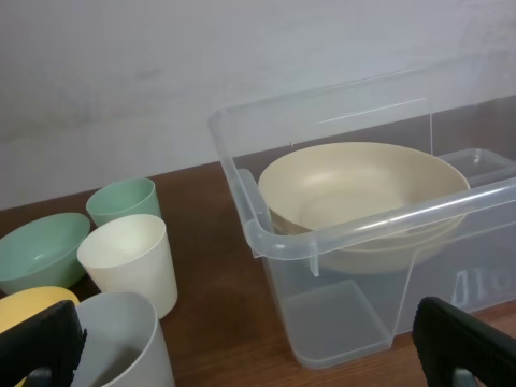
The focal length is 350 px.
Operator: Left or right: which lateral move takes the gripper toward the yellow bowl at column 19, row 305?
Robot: left
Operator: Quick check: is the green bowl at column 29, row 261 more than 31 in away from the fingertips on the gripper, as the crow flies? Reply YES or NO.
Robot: NO.
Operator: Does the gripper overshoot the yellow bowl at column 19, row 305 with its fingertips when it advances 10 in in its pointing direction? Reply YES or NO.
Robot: YES.
